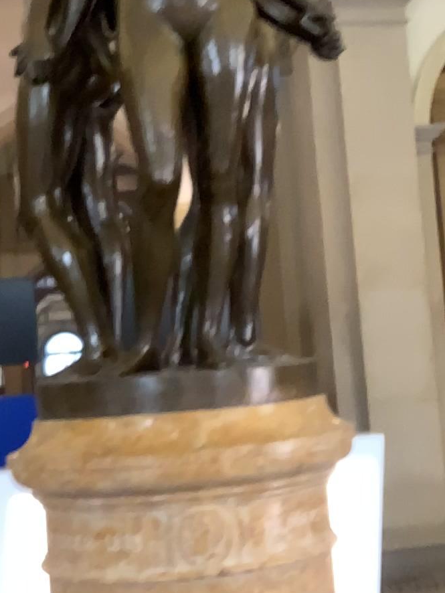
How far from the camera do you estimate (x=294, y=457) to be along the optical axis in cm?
153

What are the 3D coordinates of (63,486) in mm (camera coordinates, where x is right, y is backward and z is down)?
(-221, -1525, 266)

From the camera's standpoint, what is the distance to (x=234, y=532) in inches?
59.1

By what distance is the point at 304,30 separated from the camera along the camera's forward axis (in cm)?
171

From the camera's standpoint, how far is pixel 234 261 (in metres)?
1.69

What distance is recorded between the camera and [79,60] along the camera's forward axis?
5.58 ft

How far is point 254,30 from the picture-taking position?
1616mm

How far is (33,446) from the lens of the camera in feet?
5.14

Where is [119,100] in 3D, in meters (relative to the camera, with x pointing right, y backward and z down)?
(-0.15, -1.54, -0.28)

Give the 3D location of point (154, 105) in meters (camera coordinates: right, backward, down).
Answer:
(-0.09, -1.51, -0.27)

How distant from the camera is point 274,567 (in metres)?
1.53

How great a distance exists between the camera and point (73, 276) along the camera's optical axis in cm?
173
